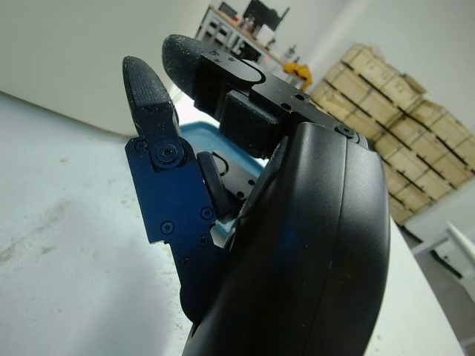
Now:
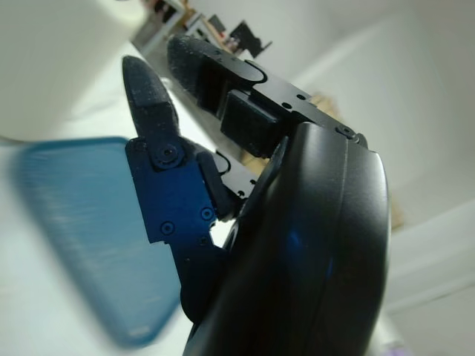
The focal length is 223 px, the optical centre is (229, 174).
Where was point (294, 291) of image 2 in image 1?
on the gripper
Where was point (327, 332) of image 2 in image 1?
on the gripper
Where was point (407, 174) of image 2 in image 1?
[468, 103]
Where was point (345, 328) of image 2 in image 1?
on the gripper
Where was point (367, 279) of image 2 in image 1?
on the gripper
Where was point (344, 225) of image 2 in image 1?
on the gripper
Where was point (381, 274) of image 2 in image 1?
on the gripper
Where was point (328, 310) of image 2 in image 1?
on the gripper
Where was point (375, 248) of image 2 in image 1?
on the gripper
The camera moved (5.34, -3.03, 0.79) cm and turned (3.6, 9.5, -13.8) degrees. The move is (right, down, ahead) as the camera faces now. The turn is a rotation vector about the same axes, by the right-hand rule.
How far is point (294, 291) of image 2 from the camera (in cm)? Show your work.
Same point in image 1: it moves with the camera, so can't triangulate
Estimated depth ≈ 5.0 cm
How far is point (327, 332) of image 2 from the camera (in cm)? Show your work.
Same point in image 1: it moves with the camera, so can't triangulate
Estimated depth ≈ 4.9 cm
